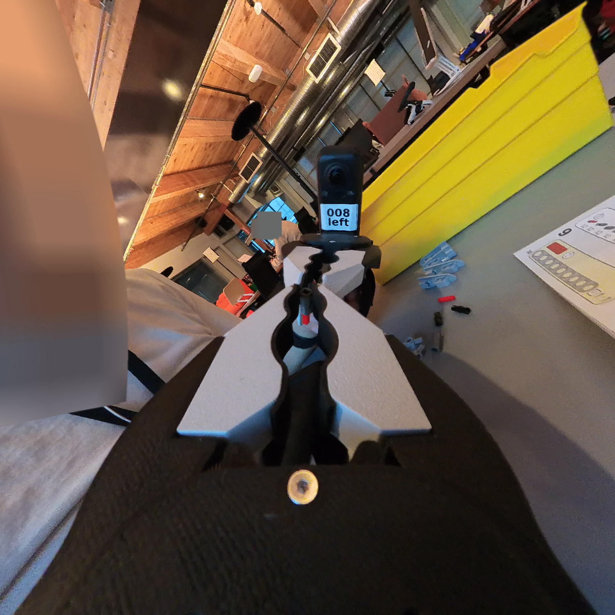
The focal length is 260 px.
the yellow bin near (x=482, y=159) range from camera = 26.7 centimetres
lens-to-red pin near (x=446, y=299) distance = 23.6 centimetres
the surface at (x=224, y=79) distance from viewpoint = 444.0 centimetres
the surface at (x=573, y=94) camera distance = 22.8 centimetres
